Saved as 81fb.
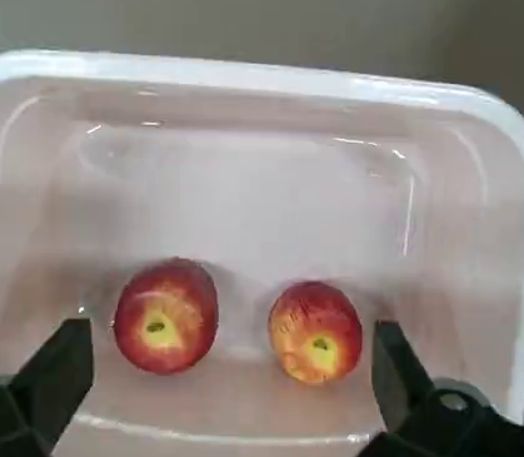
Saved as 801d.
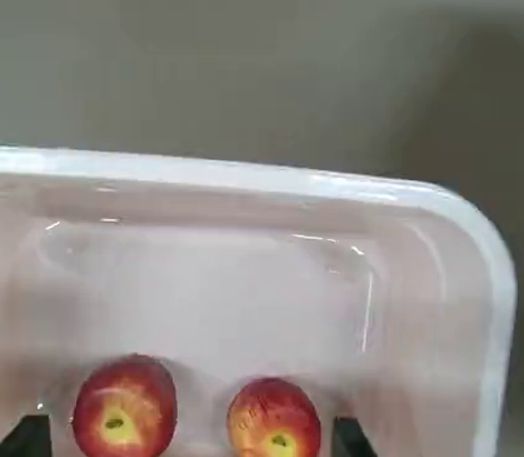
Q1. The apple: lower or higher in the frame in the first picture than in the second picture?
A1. higher

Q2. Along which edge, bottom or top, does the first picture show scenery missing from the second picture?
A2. bottom

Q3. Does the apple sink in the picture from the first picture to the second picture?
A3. yes

